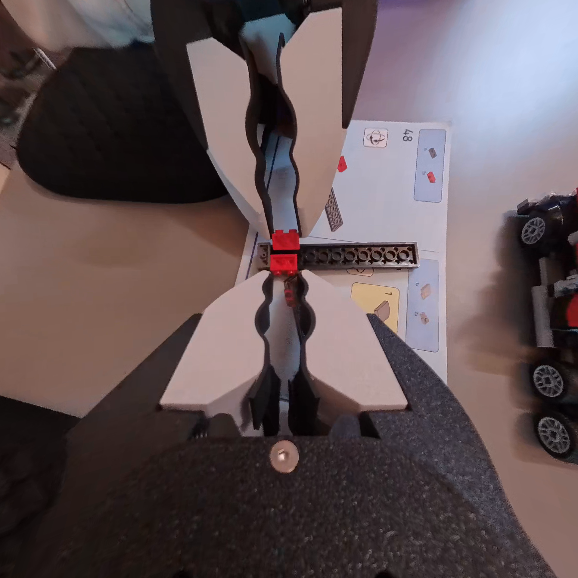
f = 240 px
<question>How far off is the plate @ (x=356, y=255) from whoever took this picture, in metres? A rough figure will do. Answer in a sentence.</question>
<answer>The distance from the camera to the plate @ (x=356, y=255) is 0.15 m.</answer>
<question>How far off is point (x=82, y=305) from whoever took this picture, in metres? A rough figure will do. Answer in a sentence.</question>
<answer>The distance from the camera to point (x=82, y=305) is 0.16 m.</answer>
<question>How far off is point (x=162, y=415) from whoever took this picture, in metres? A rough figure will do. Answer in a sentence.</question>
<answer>The distance from the camera to point (x=162, y=415) is 0.06 m.</answer>
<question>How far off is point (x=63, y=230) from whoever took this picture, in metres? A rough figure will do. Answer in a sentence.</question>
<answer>The distance from the camera to point (x=63, y=230) is 0.18 m.</answer>
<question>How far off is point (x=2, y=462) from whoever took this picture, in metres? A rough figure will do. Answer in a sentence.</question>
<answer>The distance from the camera to point (x=2, y=462) is 0.12 m.</answer>
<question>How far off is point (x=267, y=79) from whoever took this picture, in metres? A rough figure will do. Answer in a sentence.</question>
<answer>The distance from the camera to point (x=267, y=79) is 0.13 m.</answer>
